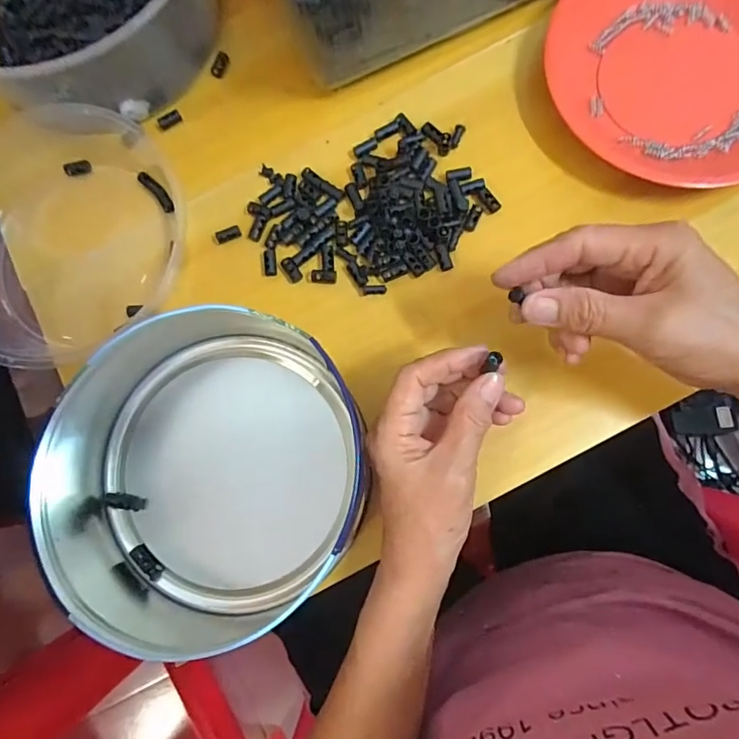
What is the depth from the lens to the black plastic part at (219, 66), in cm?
39.4
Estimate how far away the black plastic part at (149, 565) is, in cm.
33.2
